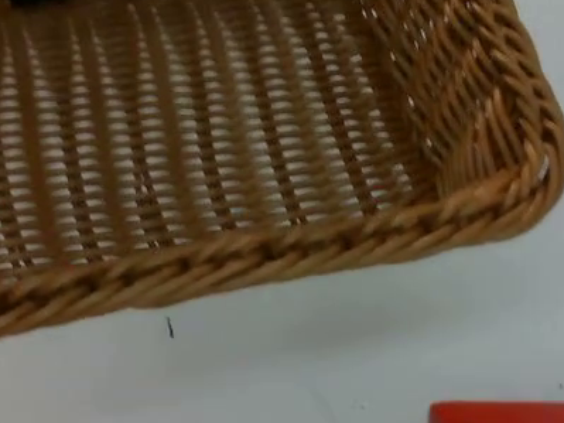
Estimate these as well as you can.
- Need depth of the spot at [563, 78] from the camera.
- approx. 69.1cm
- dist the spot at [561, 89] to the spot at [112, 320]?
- approx. 39.5cm
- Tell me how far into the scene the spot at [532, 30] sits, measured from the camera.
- approx. 71.3cm
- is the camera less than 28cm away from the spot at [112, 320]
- no
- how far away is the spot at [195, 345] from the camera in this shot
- approx. 52.0cm
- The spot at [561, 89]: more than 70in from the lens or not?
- no
